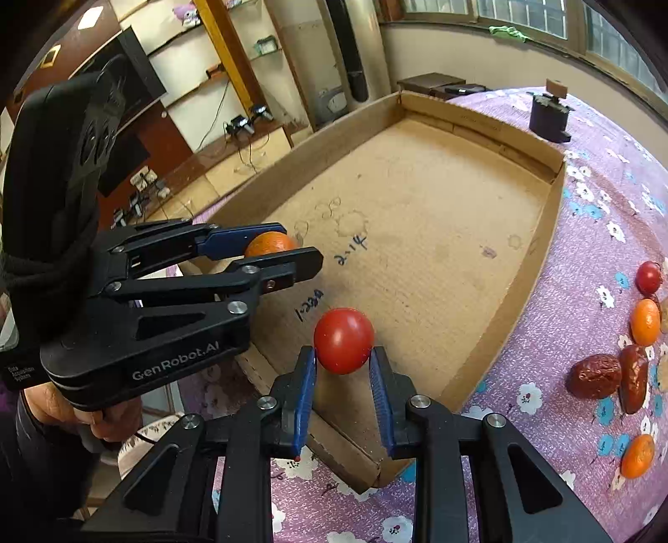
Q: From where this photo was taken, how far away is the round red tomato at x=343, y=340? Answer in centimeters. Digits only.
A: 11.2
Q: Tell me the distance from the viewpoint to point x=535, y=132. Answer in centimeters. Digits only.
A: 23.0
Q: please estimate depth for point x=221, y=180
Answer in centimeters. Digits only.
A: 142.9
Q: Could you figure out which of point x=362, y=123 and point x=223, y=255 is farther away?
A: point x=362, y=123
